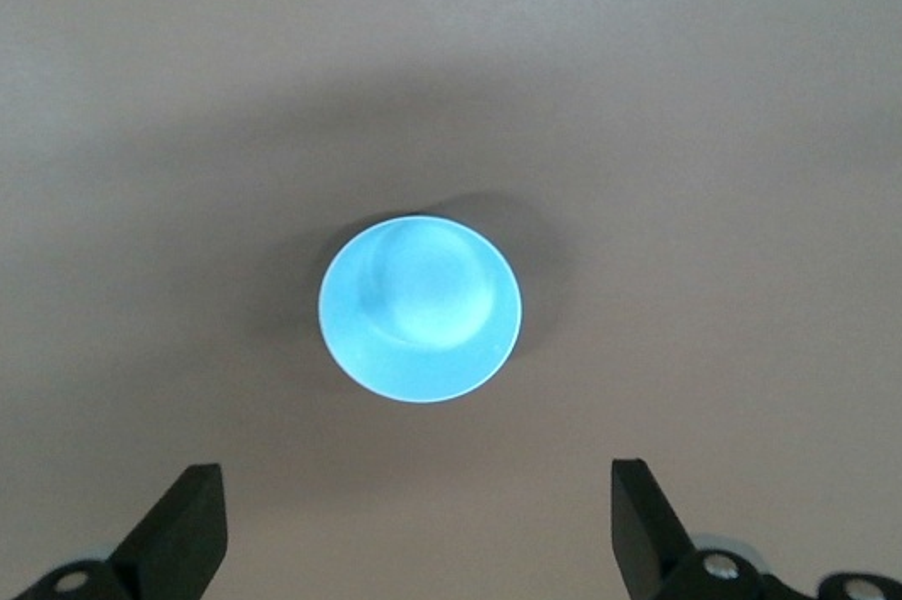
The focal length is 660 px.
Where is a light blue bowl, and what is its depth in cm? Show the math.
Position in the image: (417, 309)
Endpoints: (317, 309), (521, 309)
Size in the image = 521 - 317 = 204 px
True size ≈ 12.1 cm
Distance = focal length * true size / size in the image = 660 * 12.1 / 204 = 39.1 cm
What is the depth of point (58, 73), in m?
0.392
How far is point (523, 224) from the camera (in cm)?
41.9
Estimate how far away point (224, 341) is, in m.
0.443
